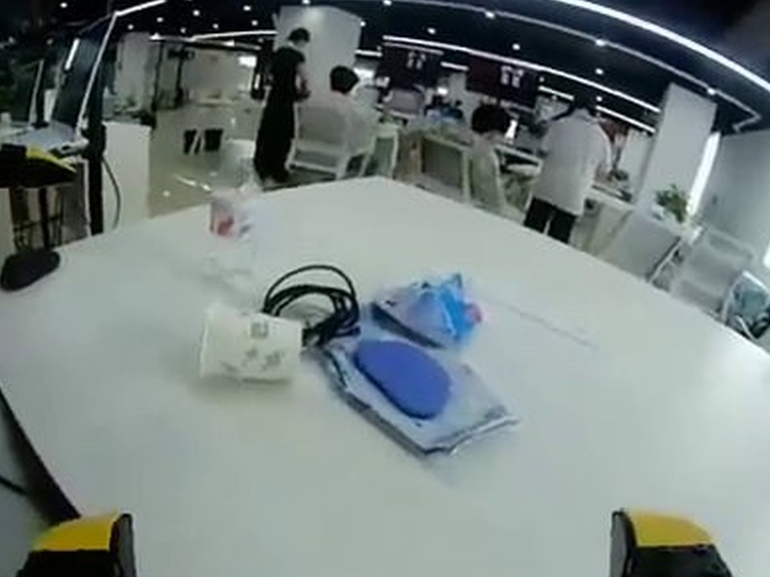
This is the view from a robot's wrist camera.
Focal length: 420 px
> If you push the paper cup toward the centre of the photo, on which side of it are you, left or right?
Left
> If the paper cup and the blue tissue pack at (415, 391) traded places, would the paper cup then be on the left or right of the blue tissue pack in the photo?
Right
